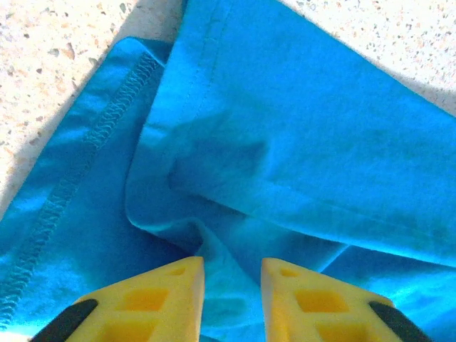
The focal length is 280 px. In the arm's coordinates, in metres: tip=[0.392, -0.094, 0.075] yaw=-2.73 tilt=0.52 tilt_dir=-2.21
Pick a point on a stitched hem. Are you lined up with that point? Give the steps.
Stitched hem: at (88, 154)
Going straight down, the gripper lands at: (201, 236)
Error right in the picture: about -0.041 m
Error up in the picture: about 0.034 m
Picture right, in the arm's axes = (cos(yaw), sin(yaw)) = (cos(-2.73), sin(-2.73)) = (-0.916, -0.400)
Picture up, in the arm's axes = (-sin(yaw), cos(yaw)) = (0.400, -0.916)
Move = error right * picture right + error up * picture up = -0.041 * (-0.916, -0.400) + 0.034 * (0.400, -0.916) = (0.051, -0.015) m
Goal = tip + move = (0.392, -0.094) + (0.051, -0.015) = (0.443, -0.109) m
Distance to move = sqrt(0.051^2 + (-0.015)^2) = 0.053 m
Lined up (within 0.02 m)? 0.053 >= 0.02, so no
